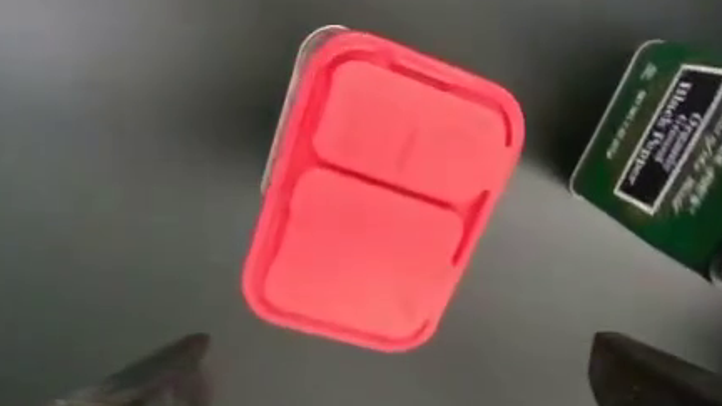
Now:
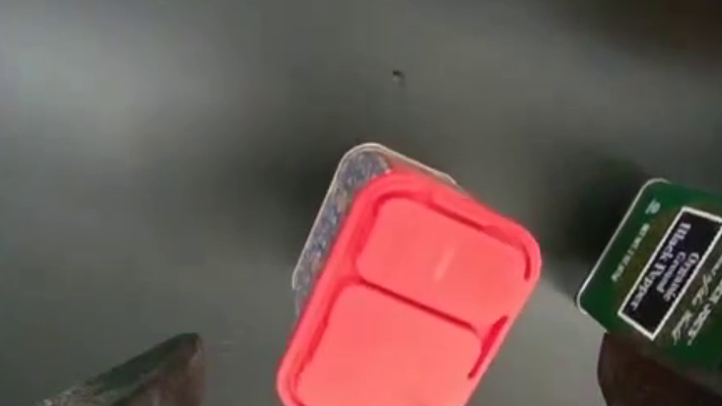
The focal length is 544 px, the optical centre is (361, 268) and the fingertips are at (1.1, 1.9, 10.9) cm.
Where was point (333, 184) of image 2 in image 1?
[293, 79]
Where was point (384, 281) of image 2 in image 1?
[345, 160]
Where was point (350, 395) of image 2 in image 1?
[323, 293]
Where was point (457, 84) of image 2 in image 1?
out of view
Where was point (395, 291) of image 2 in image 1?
[359, 171]
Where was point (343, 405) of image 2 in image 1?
[317, 304]
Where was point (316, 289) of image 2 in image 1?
[274, 180]
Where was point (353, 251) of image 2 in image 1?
[308, 130]
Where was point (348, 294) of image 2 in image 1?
[308, 180]
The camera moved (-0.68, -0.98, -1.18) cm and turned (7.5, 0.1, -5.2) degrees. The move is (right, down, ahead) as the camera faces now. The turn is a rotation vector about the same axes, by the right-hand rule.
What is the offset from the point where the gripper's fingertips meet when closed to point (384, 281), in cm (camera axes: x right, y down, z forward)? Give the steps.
In image 1: (345, 160)
Lens distortion: small
Corrected for the turn = (345, 160) rotated by (-7.5, -0.1, 5.2) degrees = (351, 231)
Parallax in y = 231 - 281 = -50 px
Pixels from centre = 231 - 268 = -37 px
Depth = (focal length * move down - pixels from centre * move ahead) / parallax = (544 * (-0.98) - (-37) * (-1.18)) / (-50) = (-533.12 - 43.66) / (-50) = -576.78 / (-50) = 11.5 cm
Right of the camera = (x - centre x) * depth / focal length = (384 - 361) * 11.5 / 544 = 0.5 cm
Down from the camera = (y - centre y) * depth / focal length = (281 - 268) * 11.5 / 544 = 0.3 cm
Offset = (right, down, depth) - fingertips = (0.5, 0.3, 11.5) - (1.1, 1.9, 10.9) = (-0.6, -1.6, 0.6) cm
If I closed now, would that point be between the fingertips? maybe
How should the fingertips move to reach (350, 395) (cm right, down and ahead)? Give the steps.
In image 1: (323, 293)
Lens distortion: small
Corrected for the turn = (323, 293) rotated by (-7.5, -0.1, 5.2) degrees = (316, 361)
Parallax in x = 316 - 350 = -34 px
Pixels from centre = 316 - 361 = -45 px
Depth = (focal length * move right - pixels from centre * move ahead) / parallax = (544 * (-0.68) - (-45) * (-1.18)) / (-34) = (-369.92 - 53.1) / (-34) = -423.02 / (-34) = 12.4 cm
Right of the camera = (x - centre x) * depth / focal length = (350 - 361) * 12.4 / 544 = -0.3 cm
Down from the camera = (y - centre y) * depth / focal length = (395 - 268) * 12.4 / 544 = 2.9 cm
Offset = (right, down, depth) - fingertips = (-0.3, 2.9, 12.4) - (1.1, 1.9, 10.9) = (-1.4, 1.0, 1.5) cm
If I closed now, would that point be between the fingertips? maybe
